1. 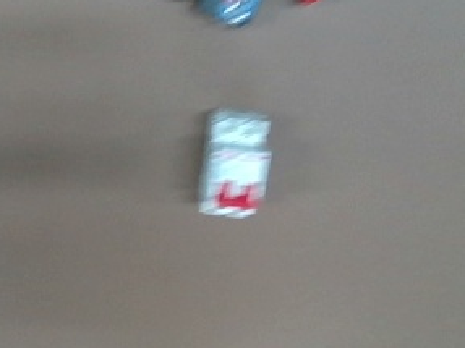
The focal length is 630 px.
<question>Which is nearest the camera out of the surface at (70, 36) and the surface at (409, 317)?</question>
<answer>surface at (70, 36)</answer>
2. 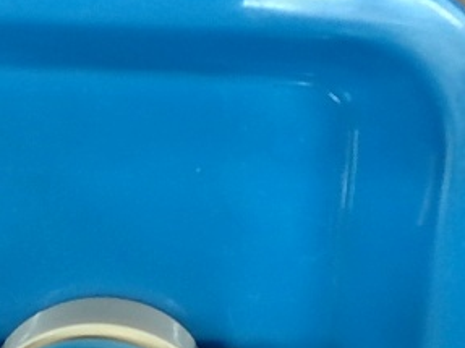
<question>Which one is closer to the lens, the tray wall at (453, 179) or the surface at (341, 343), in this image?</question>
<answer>tray wall at (453, 179)</answer>
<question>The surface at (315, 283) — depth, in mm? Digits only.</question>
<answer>158</answer>
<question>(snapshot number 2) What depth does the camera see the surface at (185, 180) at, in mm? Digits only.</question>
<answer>150</answer>
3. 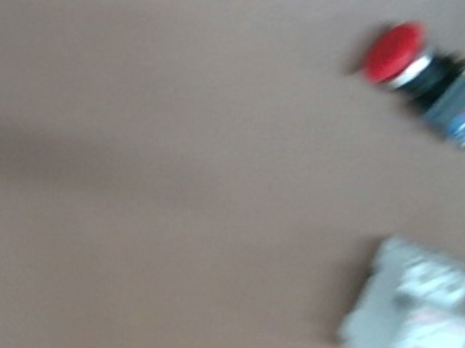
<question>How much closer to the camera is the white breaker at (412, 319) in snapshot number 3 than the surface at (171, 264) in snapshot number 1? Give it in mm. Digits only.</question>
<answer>195</answer>
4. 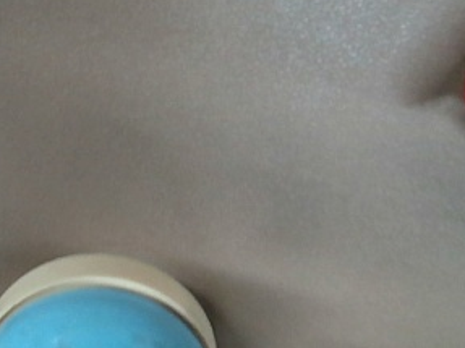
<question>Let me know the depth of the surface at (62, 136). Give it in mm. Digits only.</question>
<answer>149</answer>
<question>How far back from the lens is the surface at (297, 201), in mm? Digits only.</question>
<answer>163</answer>
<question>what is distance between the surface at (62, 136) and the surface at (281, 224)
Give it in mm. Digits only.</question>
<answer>59</answer>
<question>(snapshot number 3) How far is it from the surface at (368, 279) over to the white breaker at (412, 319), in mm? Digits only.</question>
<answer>60</answer>
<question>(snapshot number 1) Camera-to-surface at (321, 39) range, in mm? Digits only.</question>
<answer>505</answer>
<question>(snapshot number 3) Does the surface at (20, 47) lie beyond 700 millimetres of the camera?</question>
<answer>No.</answer>
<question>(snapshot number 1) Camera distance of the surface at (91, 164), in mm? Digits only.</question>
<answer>520</answer>
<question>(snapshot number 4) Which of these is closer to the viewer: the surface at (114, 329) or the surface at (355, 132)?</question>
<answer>surface at (114, 329)</answer>
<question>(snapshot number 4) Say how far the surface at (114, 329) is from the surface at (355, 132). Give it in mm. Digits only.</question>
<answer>75</answer>
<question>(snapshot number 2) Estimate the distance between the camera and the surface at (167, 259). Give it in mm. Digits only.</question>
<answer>154</answer>
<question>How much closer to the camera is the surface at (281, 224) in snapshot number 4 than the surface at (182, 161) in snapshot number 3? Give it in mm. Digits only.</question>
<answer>223</answer>
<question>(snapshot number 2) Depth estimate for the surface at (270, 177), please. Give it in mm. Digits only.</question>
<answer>152</answer>
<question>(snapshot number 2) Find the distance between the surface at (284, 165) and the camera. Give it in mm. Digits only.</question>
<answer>151</answer>
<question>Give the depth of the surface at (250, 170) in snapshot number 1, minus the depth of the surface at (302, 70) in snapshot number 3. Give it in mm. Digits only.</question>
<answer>90</answer>
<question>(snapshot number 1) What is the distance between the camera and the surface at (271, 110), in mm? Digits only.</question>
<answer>520</answer>
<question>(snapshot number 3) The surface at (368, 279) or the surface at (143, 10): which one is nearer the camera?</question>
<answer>surface at (143, 10)</answer>
